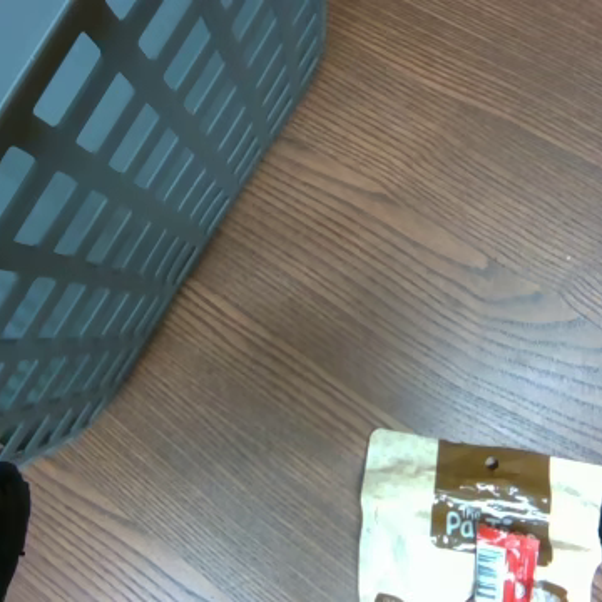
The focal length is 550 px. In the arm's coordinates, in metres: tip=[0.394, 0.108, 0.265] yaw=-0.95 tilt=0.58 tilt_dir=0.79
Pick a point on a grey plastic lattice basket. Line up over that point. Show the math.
Grey plastic lattice basket: at (59, 169)
Where the gripper would land: (351, 397)
Gap right in the picture ≈ -0.083 m
Gap up in the picture ≈ 0.082 m
Picture right, in the arm's axes = (cos(yaw), sin(yaw)) = (cos(-0.95), sin(-0.95)) = (0.582, -0.813)
Picture up, in the arm's axes = (-sin(yaw), cos(yaw)) = (0.813, 0.582)
Move = gap right × picture right + gap up × picture up = -0.083 × (0.582, -0.813) + 0.082 × (0.813, 0.582) = (0.018, 0.115) m
Target = tip + move = (0.394, 0.108) + (0.018, 0.115) = (0.412, 0.223) m
Distance to move = √(0.018² + 0.115²) = 0.116 m
Lined up to begin with (within 0.02 m)? 0.116 ≥ 0.02, so no
